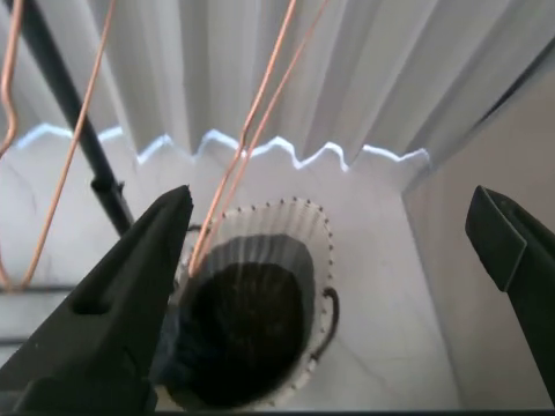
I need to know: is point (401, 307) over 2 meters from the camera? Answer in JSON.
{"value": false}
